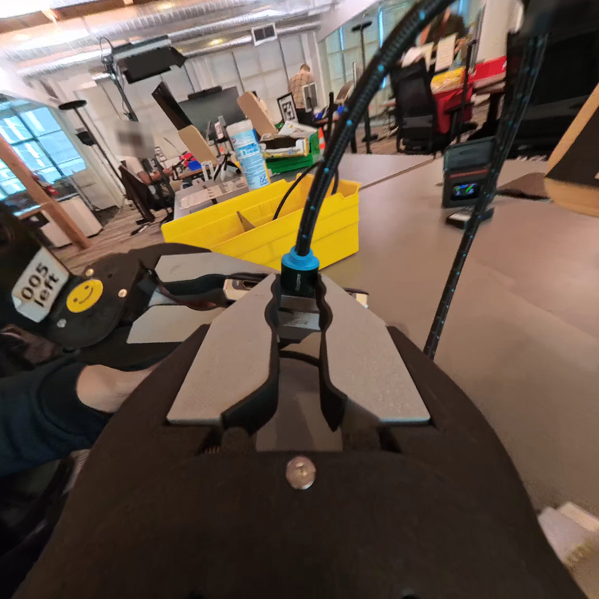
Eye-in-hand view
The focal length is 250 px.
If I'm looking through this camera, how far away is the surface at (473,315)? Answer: Estimated at 24.9 cm.
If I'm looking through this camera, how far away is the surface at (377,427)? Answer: Estimated at 6.3 cm.
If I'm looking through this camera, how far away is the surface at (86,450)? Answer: Estimated at 110.7 cm.
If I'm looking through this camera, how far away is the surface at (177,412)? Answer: Estimated at 6.4 cm.
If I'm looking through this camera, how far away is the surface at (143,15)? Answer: Estimated at 440.9 cm.
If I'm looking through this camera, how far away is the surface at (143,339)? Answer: Estimated at 15.2 cm.
